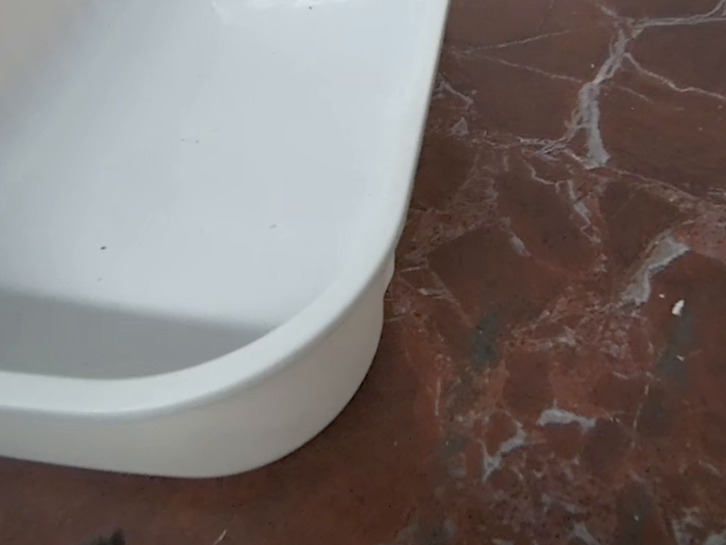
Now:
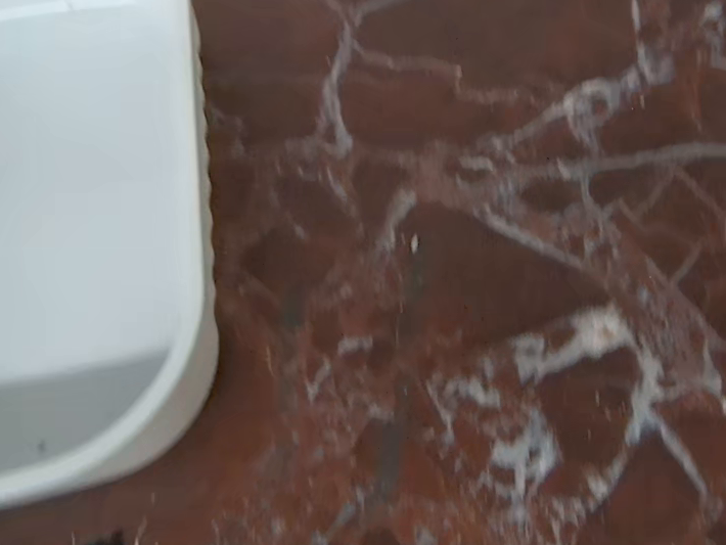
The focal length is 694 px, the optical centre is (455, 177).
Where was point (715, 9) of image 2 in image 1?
out of view
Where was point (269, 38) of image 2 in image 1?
[525, 27]
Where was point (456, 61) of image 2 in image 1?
out of view
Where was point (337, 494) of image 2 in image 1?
out of view
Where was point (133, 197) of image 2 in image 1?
[323, 142]
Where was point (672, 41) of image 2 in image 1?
out of view
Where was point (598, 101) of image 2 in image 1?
out of view
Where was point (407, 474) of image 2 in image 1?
out of view
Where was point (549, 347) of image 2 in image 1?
out of view
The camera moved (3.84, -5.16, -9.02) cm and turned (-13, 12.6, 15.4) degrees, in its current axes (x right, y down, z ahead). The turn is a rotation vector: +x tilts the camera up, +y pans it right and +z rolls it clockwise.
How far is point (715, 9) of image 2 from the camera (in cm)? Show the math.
Match in image 1: out of view, so can't triangulate
Depth ≈ 37.5 cm
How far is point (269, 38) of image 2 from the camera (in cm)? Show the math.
Match in image 1: (525, 27)
Lens distortion: small, but non-square pixels can throw off triangulation
Depth ≈ 35.5 cm
